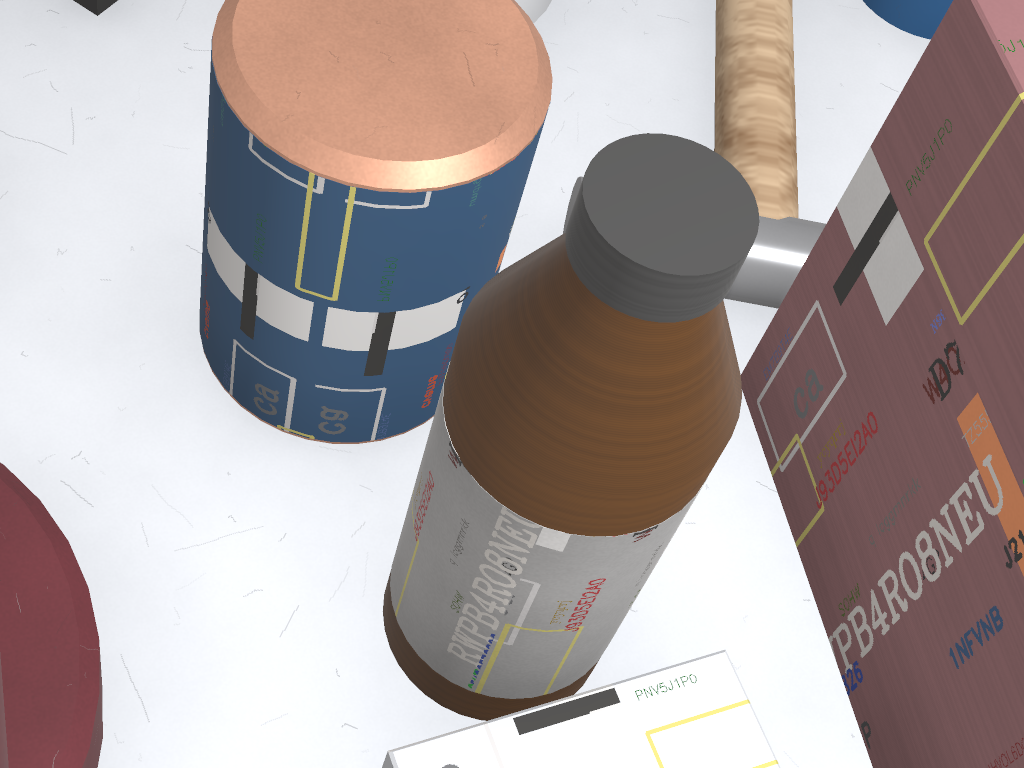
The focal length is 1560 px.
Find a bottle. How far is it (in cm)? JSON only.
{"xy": [573, 432], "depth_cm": 27.5}
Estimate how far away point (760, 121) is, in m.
0.465
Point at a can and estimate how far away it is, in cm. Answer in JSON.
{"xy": [359, 199], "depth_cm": 32.1}
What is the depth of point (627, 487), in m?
0.281
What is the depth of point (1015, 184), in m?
0.308
